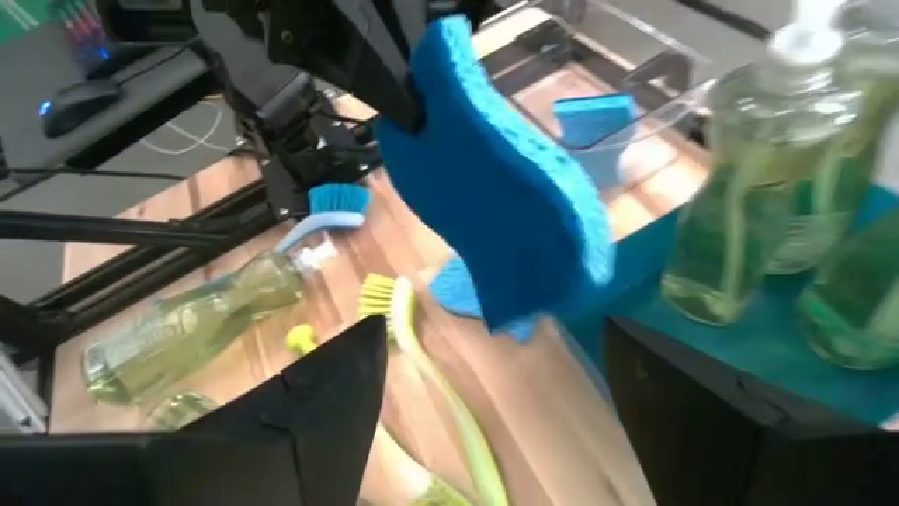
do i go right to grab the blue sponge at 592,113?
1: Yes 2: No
1
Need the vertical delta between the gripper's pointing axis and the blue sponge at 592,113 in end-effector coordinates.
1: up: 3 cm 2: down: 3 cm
1
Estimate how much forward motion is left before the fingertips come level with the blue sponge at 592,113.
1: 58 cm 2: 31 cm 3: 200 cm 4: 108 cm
2
